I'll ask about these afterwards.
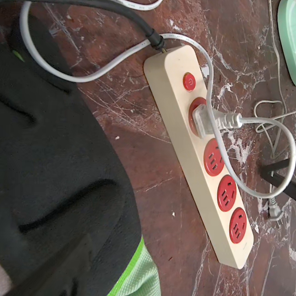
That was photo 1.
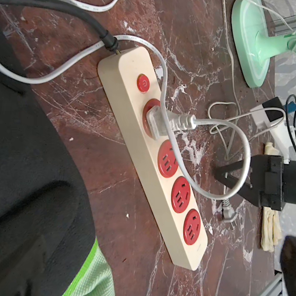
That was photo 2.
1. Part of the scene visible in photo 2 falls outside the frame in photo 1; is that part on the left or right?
right
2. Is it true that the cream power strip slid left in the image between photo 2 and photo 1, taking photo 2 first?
no
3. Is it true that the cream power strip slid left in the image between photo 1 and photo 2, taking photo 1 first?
yes
